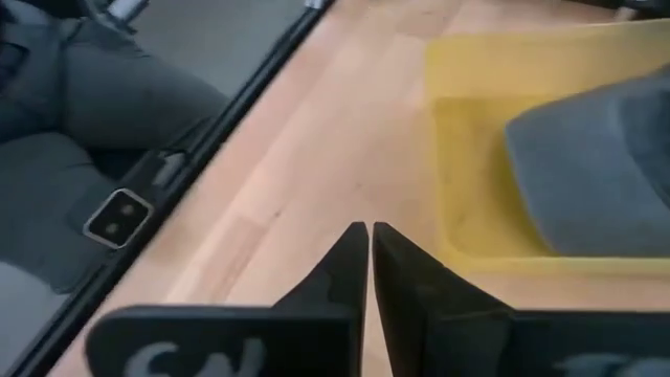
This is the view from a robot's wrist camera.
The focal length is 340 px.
Query: Locate a yellow bin with one point. If something is missing from the image, reply none.
Result: (472, 136)
Query: From the viewpoint of this shot, is the point at (149, 221) under 20 centimetres away? Yes or no?
Result: no
Query: Tell me if the point at (162, 72) is beyond 40 centimetres from the camera. Yes or no?
Result: yes
